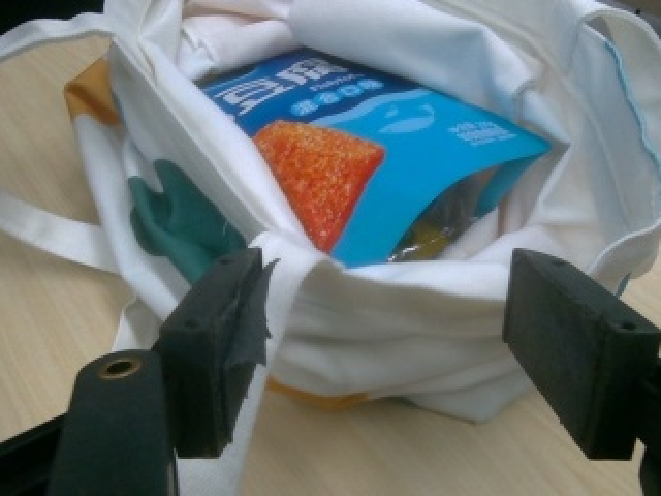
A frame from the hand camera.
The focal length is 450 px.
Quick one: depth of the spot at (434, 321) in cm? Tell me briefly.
Looks like 15.3 cm.
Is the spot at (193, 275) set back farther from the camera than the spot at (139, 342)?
no
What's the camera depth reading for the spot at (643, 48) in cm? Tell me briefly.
19.5 cm or so.
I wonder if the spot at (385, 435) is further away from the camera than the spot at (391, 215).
yes
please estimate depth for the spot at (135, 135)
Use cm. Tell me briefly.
23.9 cm from the camera.
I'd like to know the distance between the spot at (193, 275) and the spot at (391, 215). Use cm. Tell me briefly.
It comes to 8.1 cm.
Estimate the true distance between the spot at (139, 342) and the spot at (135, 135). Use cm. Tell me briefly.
Around 10.7 cm.
